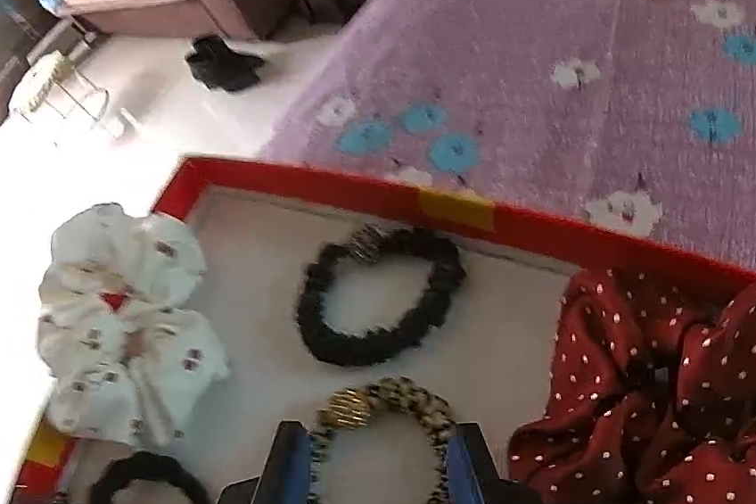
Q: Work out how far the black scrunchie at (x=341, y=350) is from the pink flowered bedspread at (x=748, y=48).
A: 22.3 cm
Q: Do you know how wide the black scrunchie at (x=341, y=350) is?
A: 6.1 cm
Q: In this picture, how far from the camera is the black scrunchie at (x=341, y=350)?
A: 18.2 cm
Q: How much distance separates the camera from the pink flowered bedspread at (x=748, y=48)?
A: 18.8 cm
